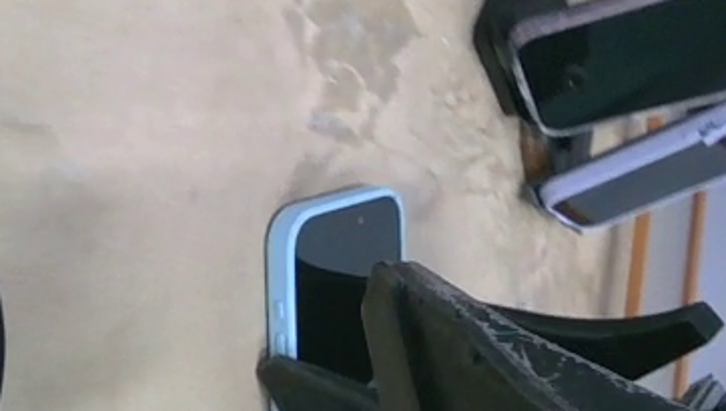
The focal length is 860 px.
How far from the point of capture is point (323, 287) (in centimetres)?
33.1

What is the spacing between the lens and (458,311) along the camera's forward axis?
0.124 metres

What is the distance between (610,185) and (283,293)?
0.252m

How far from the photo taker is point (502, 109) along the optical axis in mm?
486

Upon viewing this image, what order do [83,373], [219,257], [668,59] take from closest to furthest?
[83,373] < [219,257] < [668,59]

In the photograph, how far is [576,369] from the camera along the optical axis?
0.105 m

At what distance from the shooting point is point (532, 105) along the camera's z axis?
0.463 metres

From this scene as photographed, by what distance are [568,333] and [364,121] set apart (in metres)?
0.113

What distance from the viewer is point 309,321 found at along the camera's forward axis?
1.072 feet

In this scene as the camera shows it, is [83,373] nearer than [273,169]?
Yes

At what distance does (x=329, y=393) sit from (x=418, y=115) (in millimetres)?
153

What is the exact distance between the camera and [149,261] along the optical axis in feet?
0.866

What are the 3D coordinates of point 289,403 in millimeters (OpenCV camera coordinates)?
(-27, 70, 311)

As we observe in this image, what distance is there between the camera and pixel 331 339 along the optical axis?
13.28 inches

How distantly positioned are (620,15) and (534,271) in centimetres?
18.1

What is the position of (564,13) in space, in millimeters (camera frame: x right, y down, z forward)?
(93, -91, 424)

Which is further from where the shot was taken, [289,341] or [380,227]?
[380,227]

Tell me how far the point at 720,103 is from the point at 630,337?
19.3cm

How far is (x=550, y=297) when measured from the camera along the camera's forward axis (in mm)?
572

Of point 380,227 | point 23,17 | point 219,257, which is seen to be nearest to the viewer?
point 23,17

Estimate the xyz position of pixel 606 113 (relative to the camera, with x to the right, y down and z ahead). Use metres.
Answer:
(0.121, -0.048, 0.467)

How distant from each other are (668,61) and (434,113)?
0.377 ft

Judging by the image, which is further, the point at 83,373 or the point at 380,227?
the point at 380,227
